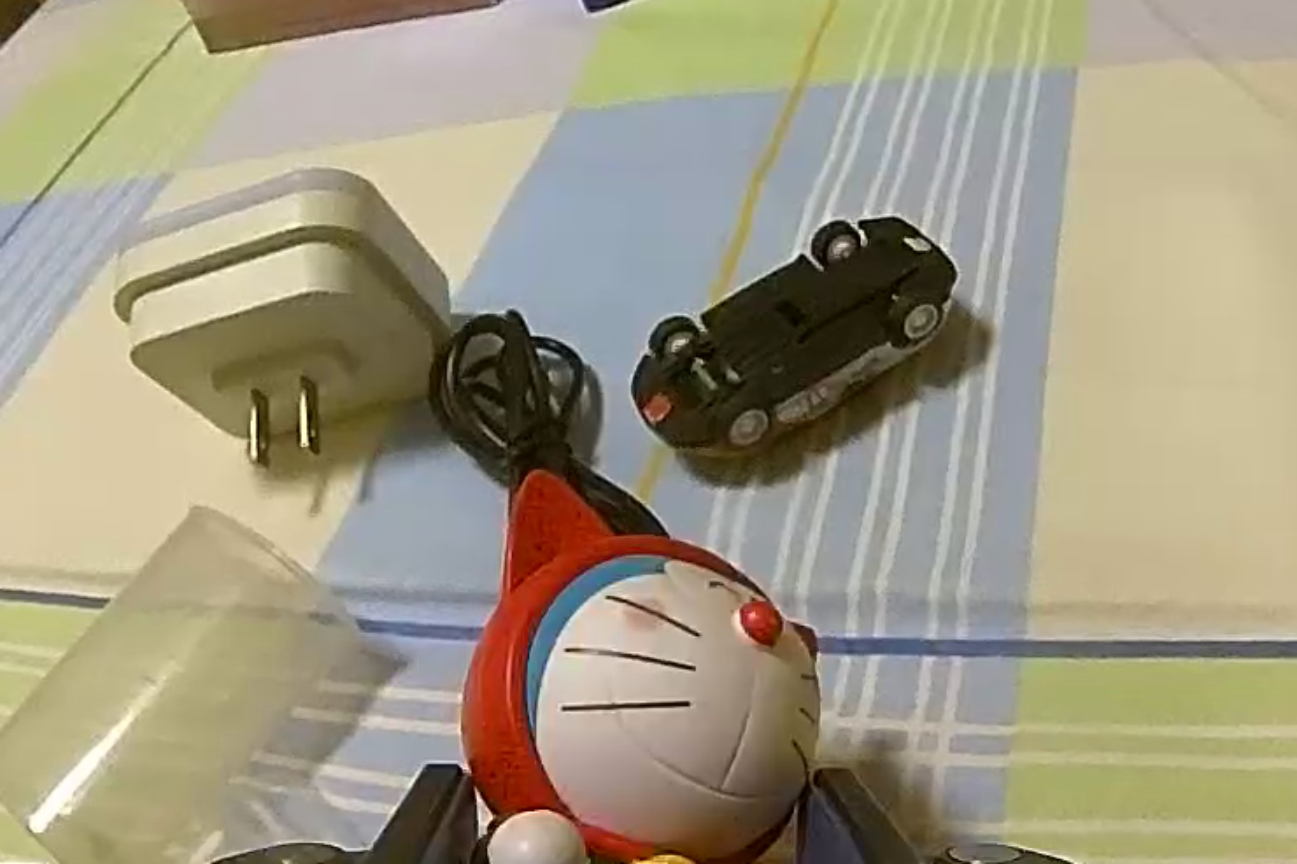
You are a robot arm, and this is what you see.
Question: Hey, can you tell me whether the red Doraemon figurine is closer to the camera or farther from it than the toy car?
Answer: closer

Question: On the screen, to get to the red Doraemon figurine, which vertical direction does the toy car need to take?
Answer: down

